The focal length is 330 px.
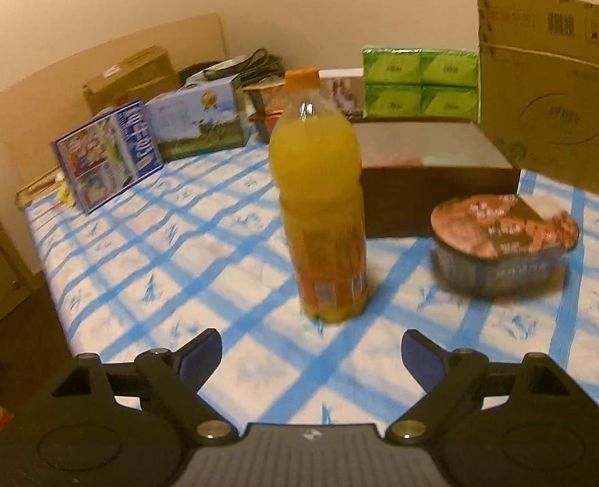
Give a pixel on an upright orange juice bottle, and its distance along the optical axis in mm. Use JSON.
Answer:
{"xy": [320, 194], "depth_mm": 299}

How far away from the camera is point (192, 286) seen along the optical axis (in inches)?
18.54

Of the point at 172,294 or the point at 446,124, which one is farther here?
the point at 446,124

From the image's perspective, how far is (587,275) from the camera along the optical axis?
13.73 inches

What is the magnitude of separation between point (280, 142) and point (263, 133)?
67.2cm

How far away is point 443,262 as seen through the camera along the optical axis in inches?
14.88

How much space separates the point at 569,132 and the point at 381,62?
44.2cm

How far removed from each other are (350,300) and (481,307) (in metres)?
0.164

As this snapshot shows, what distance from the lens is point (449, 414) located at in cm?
6.2

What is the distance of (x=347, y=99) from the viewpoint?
29.89 inches

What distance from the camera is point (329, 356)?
34.8 centimetres

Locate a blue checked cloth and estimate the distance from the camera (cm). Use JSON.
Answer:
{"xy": [164, 261], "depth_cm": 53.5}

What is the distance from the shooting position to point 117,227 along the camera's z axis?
0.673 m

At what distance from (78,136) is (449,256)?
870 millimetres

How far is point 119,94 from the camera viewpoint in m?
1.219

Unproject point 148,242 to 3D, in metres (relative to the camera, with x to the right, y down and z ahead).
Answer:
(-0.291, -0.004, 0.596)

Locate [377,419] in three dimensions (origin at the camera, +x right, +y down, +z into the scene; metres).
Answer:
(0.073, 0.166, 0.277)

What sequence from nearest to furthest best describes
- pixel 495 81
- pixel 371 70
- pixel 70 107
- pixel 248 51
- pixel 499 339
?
1. pixel 499 339
2. pixel 495 81
3. pixel 371 70
4. pixel 70 107
5. pixel 248 51

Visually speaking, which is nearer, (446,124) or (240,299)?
(240,299)
